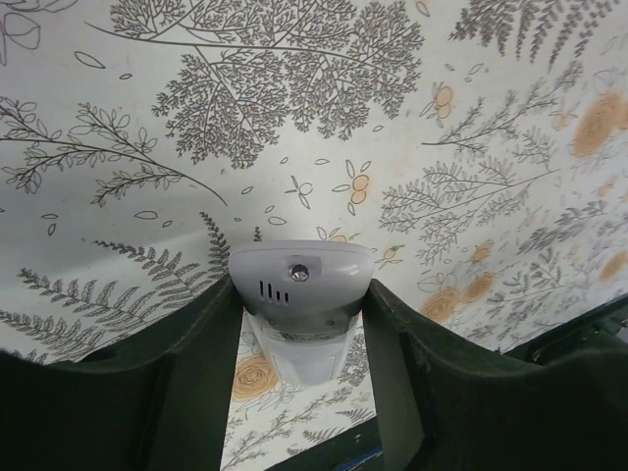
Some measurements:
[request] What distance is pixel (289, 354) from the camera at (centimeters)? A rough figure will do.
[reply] 16 cm
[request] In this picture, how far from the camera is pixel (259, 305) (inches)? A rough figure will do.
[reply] 5 in
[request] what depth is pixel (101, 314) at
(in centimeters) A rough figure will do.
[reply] 17 cm
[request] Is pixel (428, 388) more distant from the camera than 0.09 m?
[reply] no
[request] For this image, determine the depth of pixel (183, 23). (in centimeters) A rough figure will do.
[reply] 13 cm
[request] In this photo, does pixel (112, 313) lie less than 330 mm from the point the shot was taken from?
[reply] yes
